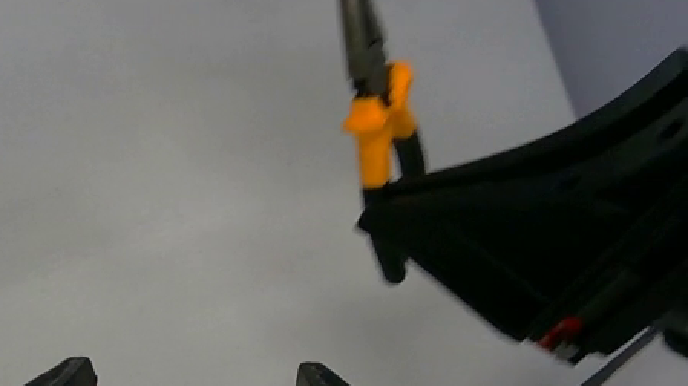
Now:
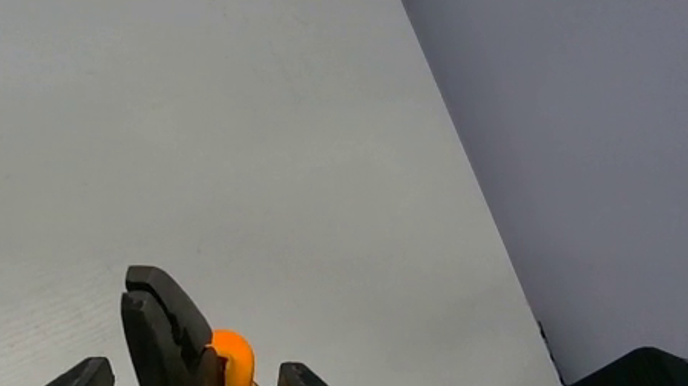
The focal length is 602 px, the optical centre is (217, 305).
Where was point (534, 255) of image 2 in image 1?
hidden
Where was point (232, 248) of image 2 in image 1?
[321, 162]
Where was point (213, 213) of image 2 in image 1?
[304, 127]
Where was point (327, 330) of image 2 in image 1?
hidden
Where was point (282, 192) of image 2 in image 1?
hidden
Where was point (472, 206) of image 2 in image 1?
hidden
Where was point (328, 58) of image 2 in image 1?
out of view
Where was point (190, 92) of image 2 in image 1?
[286, 8]
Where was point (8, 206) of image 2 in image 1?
[118, 111]
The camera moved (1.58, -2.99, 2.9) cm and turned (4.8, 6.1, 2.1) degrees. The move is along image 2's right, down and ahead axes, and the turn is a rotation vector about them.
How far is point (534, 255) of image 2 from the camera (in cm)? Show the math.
In image 1: hidden, so can't triangulate
Estimated depth ≈ 68.9 cm
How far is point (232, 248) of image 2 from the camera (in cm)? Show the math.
In image 1: (321, 162)
Lens distortion: small
Without the rotation = (321, 162) rotated by (-4.8, -6.1, -2.1) degrees = (251, 213)
Parallax in y = 213 - 248 = -35 px
Pixels from centre = 213 - 305 = -92 px
Depth = (focal length * move down - pixels from centre * move ahead) / parallax = (602 * (-2.99) - (-92) * 2.9) / (-35) = (-1799.98 - (-266.8)) / (-35) = -1533.18 / (-35) = 43.8 cm
